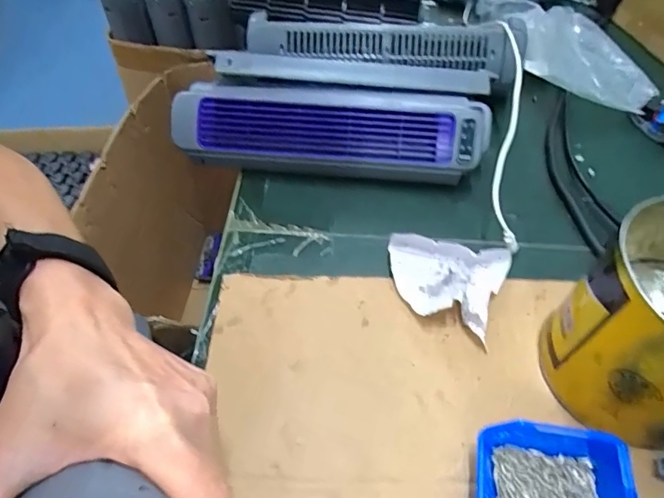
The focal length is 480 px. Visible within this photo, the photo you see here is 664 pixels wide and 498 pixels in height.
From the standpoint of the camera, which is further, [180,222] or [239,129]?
[180,222]

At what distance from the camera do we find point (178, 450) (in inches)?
7.28

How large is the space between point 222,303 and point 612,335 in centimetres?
27.8

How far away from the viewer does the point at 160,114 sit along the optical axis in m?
1.12

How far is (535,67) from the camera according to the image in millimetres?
572

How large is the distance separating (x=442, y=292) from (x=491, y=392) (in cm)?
8.6

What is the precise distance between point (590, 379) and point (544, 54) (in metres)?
0.40

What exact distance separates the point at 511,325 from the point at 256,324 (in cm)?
20.4

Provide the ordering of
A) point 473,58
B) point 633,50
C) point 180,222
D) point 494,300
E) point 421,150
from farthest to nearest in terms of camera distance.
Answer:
point 180,222, point 633,50, point 473,58, point 421,150, point 494,300

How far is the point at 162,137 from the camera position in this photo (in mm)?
1158

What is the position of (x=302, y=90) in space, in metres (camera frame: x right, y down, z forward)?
(-0.028, -0.154, 0.467)

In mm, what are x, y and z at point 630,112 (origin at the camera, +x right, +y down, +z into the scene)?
(321, -147, 518)

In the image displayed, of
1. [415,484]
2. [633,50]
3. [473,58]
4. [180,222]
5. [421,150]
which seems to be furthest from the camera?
[180,222]

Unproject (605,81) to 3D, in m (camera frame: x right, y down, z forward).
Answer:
(0.301, -0.184, 0.530)

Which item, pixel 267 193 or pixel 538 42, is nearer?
pixel 267 193

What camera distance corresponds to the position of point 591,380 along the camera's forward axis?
0.31 m

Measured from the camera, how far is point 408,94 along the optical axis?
46.4cm

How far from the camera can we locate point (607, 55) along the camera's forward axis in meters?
0.56

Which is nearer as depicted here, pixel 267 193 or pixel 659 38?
pixel 267 193

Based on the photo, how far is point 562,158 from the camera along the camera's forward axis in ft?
1.69

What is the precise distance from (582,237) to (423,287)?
163 millimetres

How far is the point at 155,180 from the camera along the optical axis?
120.2cm

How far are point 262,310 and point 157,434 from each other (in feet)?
0.68
